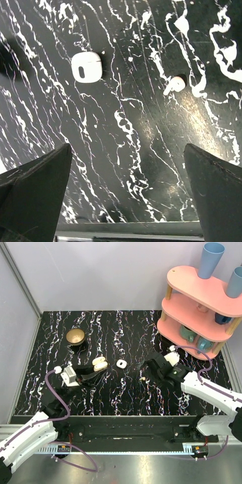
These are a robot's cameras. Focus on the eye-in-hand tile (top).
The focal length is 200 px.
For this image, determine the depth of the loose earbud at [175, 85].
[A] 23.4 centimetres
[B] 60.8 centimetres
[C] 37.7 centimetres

A

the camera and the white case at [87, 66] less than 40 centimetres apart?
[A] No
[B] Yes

B

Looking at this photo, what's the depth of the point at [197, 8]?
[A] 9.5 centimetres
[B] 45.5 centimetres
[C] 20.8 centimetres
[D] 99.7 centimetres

C

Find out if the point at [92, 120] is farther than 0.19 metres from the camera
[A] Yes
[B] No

A

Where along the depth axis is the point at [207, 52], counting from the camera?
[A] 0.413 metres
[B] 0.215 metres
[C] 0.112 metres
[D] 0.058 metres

B

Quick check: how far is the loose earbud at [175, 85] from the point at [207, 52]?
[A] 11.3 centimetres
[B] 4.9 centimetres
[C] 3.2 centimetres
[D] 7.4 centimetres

B

